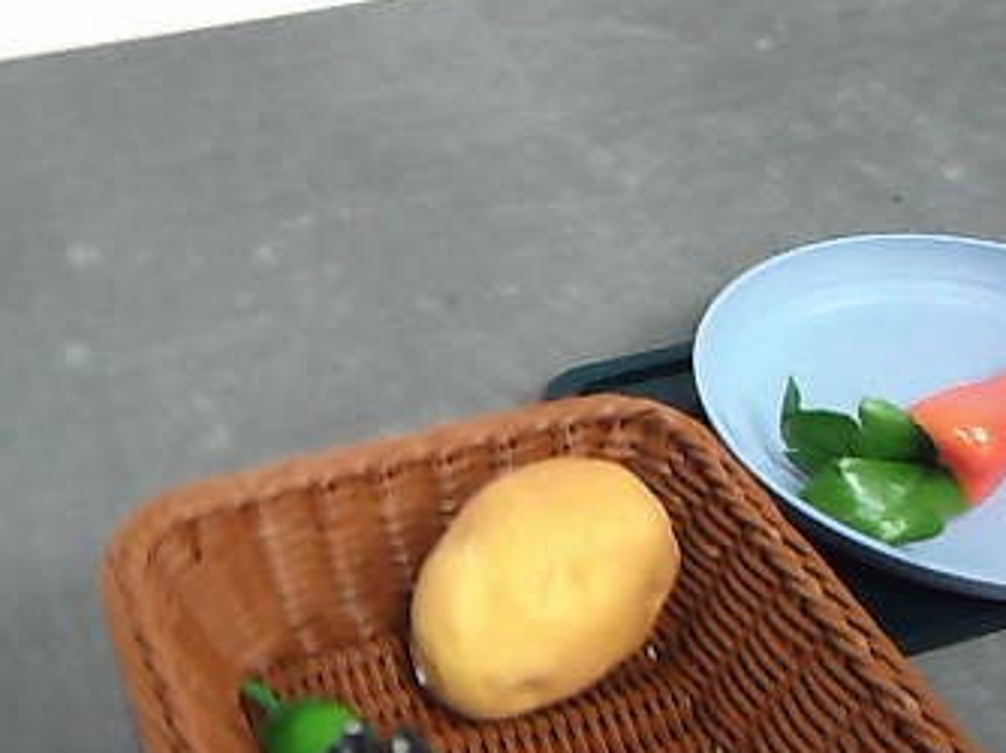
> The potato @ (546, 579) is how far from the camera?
37.6 centimeters
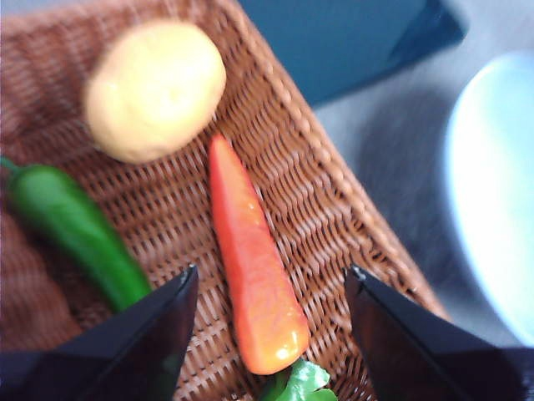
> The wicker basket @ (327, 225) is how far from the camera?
23.0 centimeters
